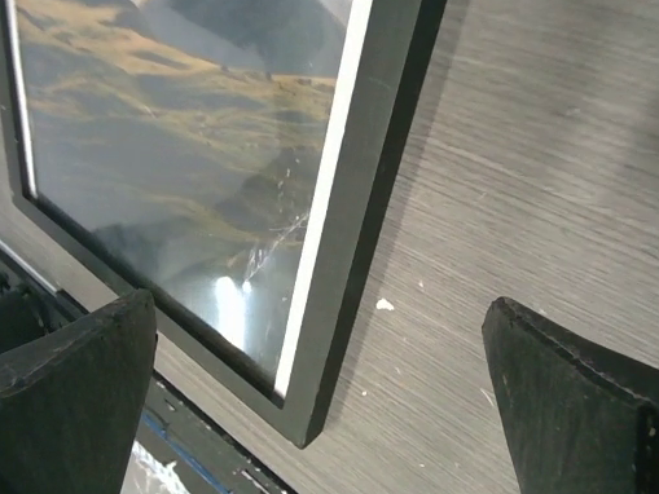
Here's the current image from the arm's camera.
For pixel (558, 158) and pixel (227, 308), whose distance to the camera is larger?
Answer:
pixel (227, 308)
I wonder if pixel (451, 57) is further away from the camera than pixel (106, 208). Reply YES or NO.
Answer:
NO
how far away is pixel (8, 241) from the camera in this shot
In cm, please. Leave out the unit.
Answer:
57.8
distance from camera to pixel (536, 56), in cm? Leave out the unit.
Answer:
19.4
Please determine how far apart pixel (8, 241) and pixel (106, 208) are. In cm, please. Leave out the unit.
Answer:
23.0
